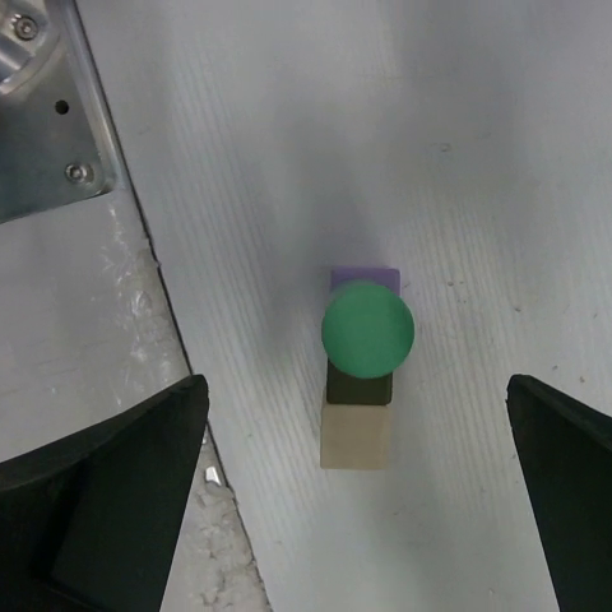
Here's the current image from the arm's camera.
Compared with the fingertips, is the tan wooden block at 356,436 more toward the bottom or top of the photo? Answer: bottom
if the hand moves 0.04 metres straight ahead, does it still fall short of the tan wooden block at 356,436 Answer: no
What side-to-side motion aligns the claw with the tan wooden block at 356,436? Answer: left: 0.003 metres
